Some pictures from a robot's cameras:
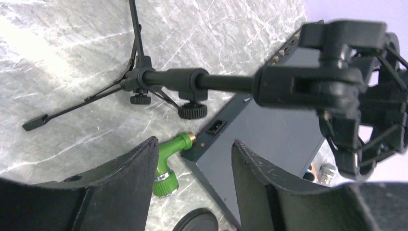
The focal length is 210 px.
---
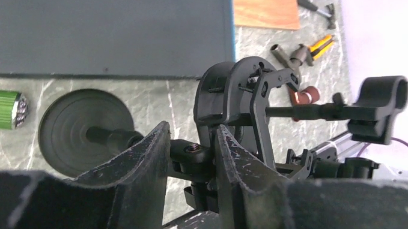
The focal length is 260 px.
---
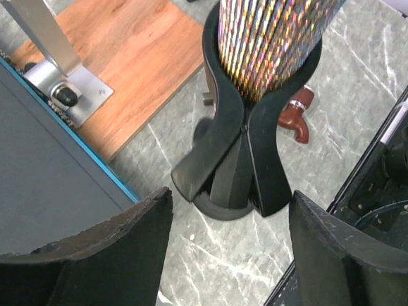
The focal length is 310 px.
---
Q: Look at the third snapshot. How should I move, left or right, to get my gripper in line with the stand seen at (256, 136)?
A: Right.
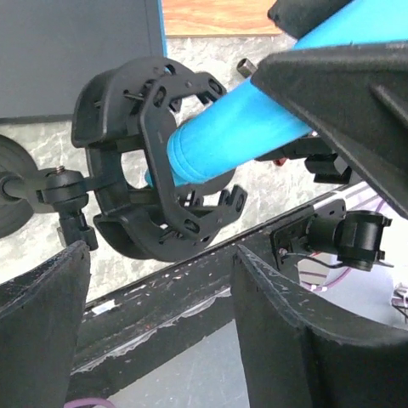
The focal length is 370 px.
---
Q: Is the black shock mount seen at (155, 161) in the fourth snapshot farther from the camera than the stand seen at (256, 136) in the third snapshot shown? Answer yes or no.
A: Yes.
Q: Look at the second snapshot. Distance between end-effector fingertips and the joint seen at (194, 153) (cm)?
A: 1.6 centimeters.
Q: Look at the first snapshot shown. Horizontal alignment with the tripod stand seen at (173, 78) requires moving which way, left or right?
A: Left.
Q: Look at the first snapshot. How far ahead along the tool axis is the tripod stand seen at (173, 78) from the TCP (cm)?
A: 4.1 centimeters.
